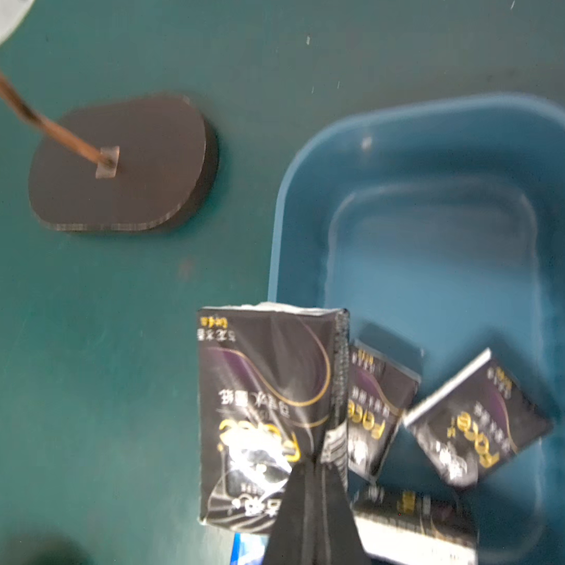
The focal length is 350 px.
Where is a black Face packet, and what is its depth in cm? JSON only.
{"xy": [478, 422], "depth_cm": 19.1}
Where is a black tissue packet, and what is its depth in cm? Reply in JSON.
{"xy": [416, 531], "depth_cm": 17.5}
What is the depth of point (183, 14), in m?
0.374
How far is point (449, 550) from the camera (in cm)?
16.9
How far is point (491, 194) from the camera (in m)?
0.232
